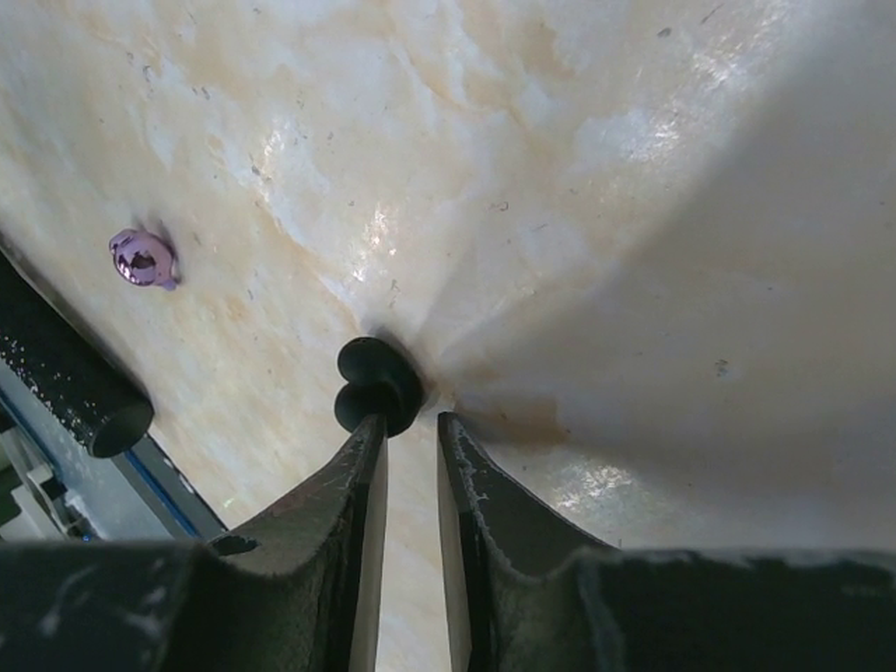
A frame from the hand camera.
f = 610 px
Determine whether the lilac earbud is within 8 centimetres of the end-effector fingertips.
no
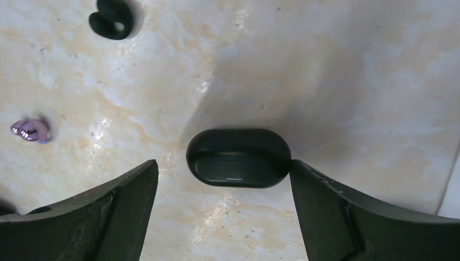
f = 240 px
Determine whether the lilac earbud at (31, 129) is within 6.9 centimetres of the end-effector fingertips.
no
